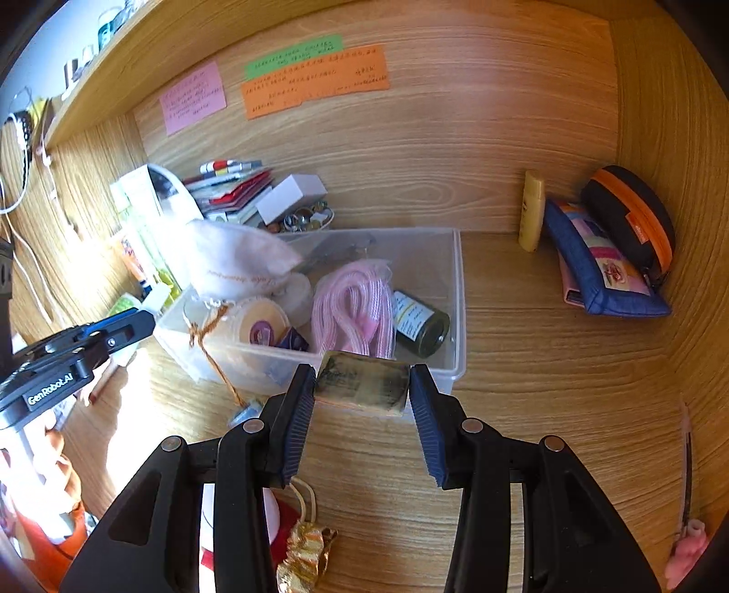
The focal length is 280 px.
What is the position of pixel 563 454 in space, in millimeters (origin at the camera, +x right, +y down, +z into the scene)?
(56, 42, 54)

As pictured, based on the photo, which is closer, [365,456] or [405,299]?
[365,456]

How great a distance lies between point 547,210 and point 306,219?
312 mm

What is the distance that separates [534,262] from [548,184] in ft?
0.38

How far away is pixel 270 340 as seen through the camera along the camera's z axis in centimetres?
23.7

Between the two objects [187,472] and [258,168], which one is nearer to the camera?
[187,472]

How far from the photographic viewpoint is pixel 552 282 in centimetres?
27.2

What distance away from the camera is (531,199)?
10.85 inches

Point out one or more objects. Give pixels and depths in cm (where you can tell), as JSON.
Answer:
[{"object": "worn flat block", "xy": [362, 383], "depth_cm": 11.6}, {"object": "blue pouch", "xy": [602, 269]}, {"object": "dark jar", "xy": [422, 324], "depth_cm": 20.8}]

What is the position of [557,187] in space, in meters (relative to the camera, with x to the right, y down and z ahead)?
(0.269, -0.158, 0.291)

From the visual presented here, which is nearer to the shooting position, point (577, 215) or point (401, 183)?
point (577, 215)

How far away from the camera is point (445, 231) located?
247 mm

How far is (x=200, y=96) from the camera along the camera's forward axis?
0.980 feet

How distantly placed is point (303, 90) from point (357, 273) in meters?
0.27

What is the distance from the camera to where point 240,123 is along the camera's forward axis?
331 millimetres

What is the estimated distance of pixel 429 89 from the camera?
26.1cm

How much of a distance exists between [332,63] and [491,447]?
39.7 centimetres

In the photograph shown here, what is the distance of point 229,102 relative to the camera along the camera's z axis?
0.31 meters
